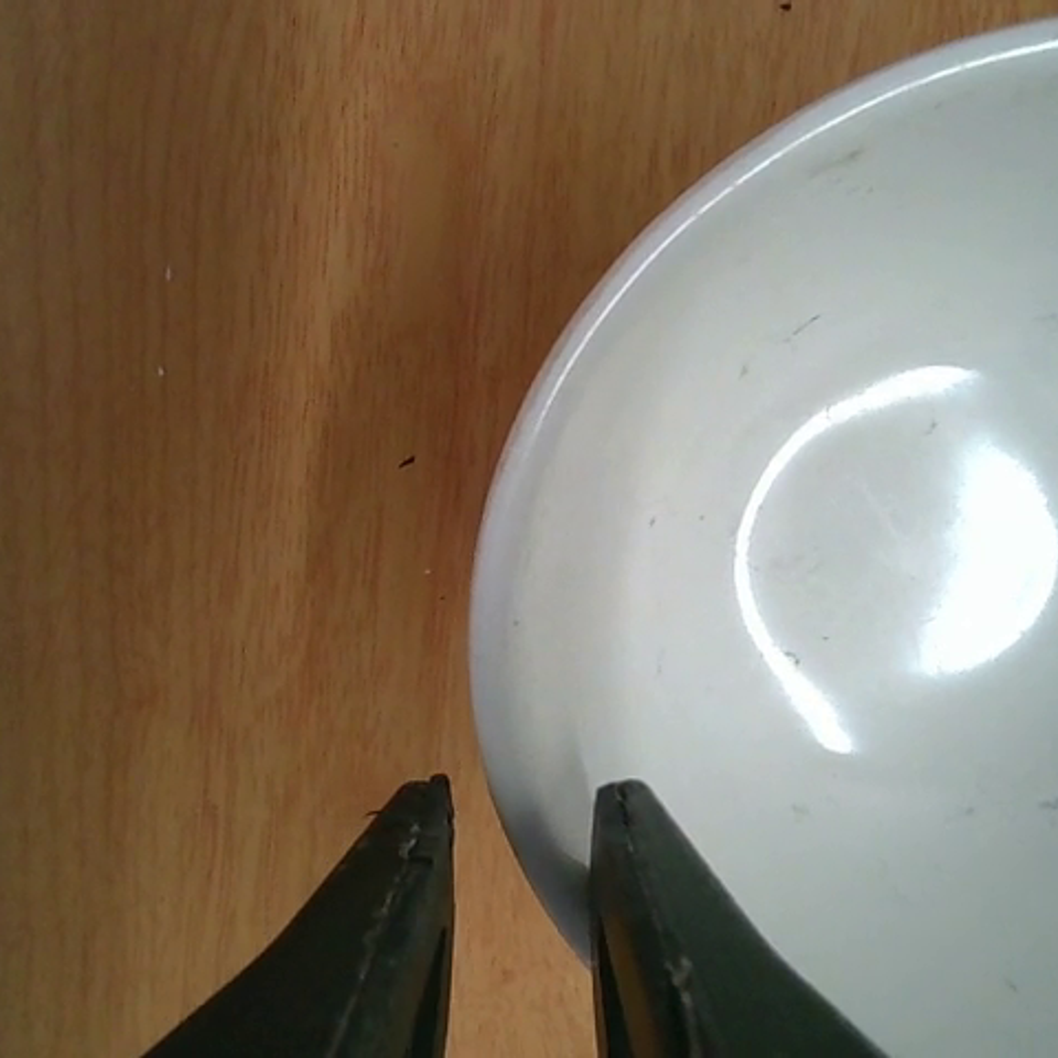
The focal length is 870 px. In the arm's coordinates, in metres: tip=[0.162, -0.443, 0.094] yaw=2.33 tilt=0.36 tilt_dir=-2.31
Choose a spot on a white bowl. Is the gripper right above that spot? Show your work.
White bowl: at (854, 549)
Spot straight below the gripper: (521, 828)
Offset right in the picture ≈ 0.052 m
Offset up in the picture ≈ 0.025 m
Picture right, in the arm's axes = (cos(yaw), sin(yaw)) = (cos(2.33), sin(2.33)) = (-0.688, 0.725)
Picture up, in the arm's axes = (-sin(yaw), cos(yaw)) = (-0.725, -0.688)
Move = offset right · picture right + offset up · picture up = 0.052 · (-0.688, 0.725) + 0.025 · (-0.725, -0.688) = (-0.054, 0.020) m
Target = tip + move = (0.162, -0.443) + (-0.054, 0.020) = (0.108, -0.423) m
Distance to move = √((-0.054)² + 0.020²) = 0.058 m
Lined up (within 0.02 m)? 0.058 ≥ 0.02, so no
